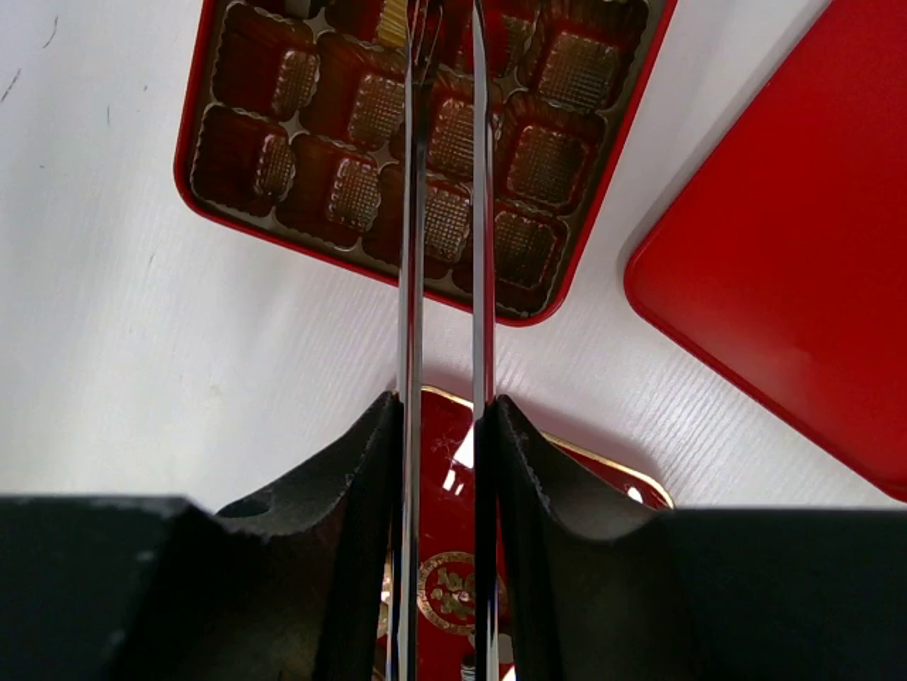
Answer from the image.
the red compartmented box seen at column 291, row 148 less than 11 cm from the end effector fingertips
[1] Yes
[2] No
2

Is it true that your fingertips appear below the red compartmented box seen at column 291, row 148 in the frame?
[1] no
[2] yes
2

